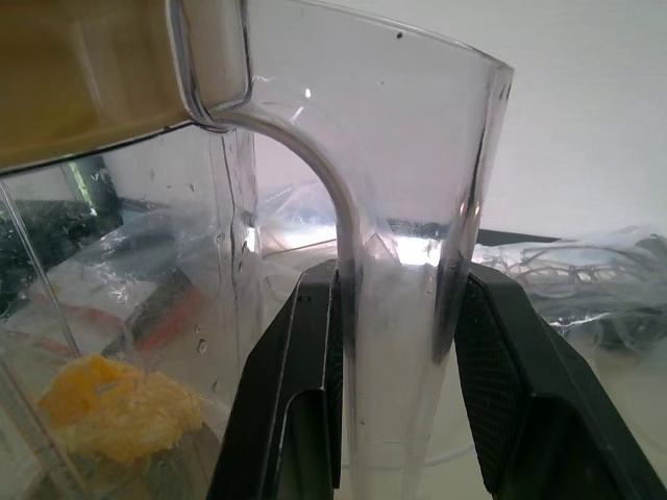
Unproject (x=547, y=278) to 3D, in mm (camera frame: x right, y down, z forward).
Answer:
(228, 28, 428)

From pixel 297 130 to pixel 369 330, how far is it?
46 mm

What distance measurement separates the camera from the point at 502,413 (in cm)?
6.5

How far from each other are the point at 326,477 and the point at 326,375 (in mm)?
22

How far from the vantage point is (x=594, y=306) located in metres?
0.398

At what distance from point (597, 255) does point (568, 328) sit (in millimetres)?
106

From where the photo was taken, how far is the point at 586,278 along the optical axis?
42.0cm

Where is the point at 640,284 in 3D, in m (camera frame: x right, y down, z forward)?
(0.309, 0.033, 0.405)

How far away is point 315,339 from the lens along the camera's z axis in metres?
0.067

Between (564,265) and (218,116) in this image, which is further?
(564,265)

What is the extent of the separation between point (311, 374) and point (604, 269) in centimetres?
46.9

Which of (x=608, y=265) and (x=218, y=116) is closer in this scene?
(x=218, y=116)

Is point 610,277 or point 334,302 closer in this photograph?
point 334,302

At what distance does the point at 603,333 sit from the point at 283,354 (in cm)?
43.5

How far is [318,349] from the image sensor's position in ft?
0.214

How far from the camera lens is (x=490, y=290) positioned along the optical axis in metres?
0.071

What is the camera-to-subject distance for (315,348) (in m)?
0.065

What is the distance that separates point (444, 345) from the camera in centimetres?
9.5

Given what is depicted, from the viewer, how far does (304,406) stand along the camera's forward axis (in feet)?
0.202

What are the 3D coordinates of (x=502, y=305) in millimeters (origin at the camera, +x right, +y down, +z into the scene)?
(29, 9, 69)

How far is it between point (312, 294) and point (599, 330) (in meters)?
0.424
